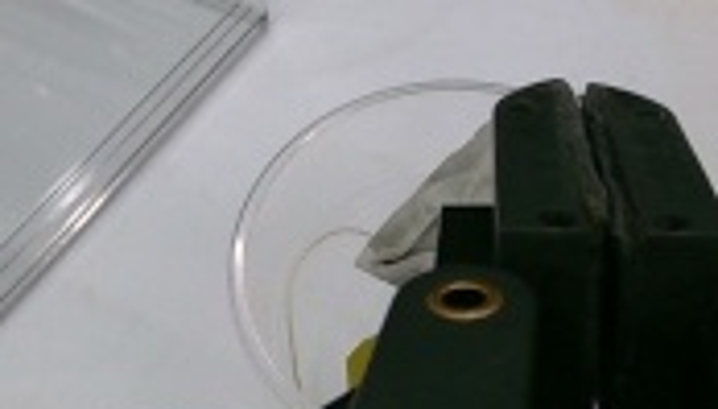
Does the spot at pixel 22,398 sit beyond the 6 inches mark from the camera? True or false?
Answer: True.
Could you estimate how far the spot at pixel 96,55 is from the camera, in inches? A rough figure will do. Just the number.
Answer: 9
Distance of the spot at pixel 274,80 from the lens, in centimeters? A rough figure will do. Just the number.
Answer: 29
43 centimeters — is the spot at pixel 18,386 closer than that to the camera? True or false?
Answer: True.
